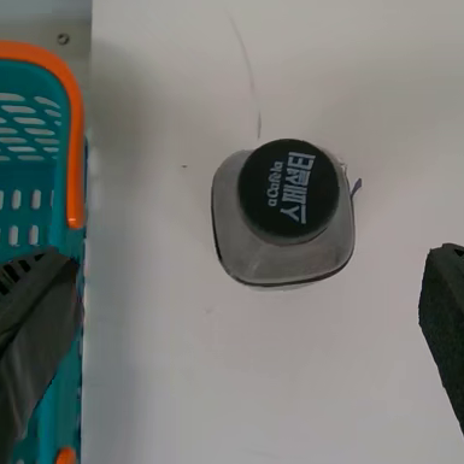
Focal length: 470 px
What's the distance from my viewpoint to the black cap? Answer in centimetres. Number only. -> 17.7
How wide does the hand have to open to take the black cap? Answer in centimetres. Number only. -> 3.8
